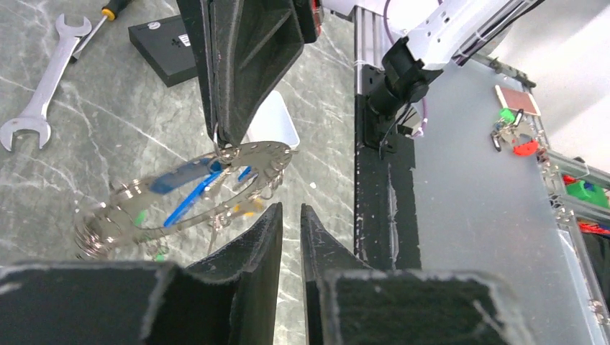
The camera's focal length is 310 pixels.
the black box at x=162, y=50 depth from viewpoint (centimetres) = 45.4
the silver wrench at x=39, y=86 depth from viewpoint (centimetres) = 38.7
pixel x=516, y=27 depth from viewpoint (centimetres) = 90.7
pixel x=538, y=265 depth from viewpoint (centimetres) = 59.9
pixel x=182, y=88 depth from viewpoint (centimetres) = 46.9
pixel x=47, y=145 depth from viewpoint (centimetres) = 36.9
